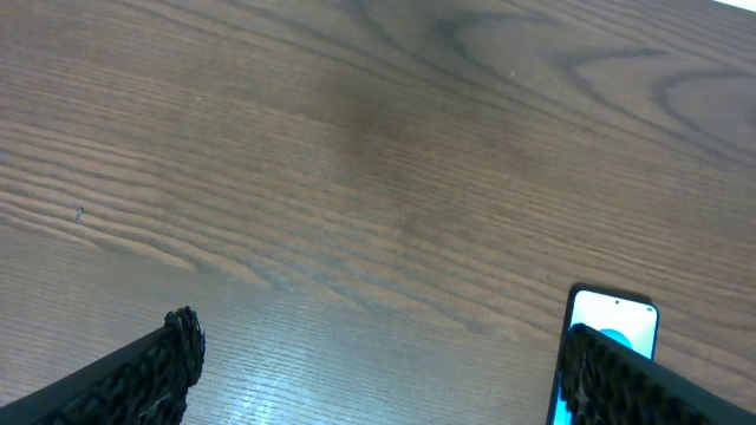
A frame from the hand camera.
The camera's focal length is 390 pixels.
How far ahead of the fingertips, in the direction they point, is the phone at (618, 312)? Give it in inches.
Approx. 7.0 inches.
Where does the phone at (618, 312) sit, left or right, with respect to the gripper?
Right.
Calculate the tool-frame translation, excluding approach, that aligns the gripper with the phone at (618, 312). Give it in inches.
7.8 inches to the right, 5.6 inches down.
